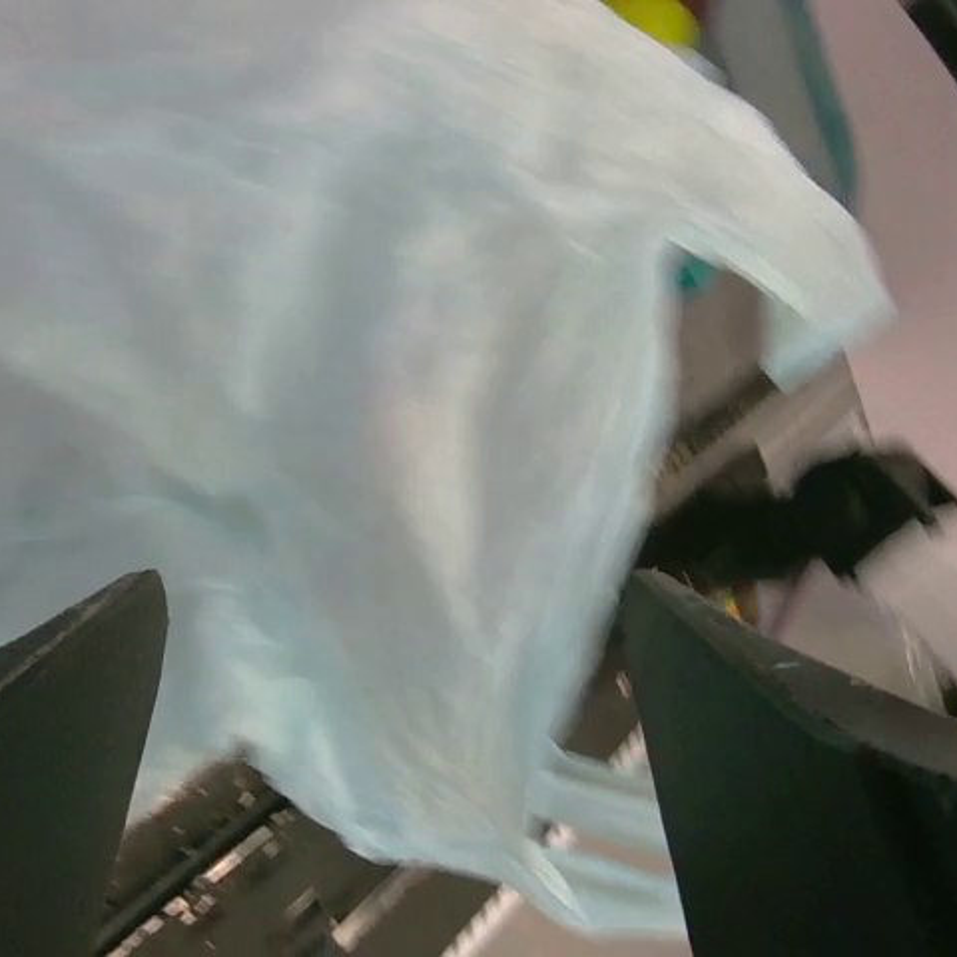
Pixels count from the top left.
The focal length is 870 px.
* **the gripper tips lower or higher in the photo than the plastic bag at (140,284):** lower
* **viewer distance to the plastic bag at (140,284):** 196 millimeters
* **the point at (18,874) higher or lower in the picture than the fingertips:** lower
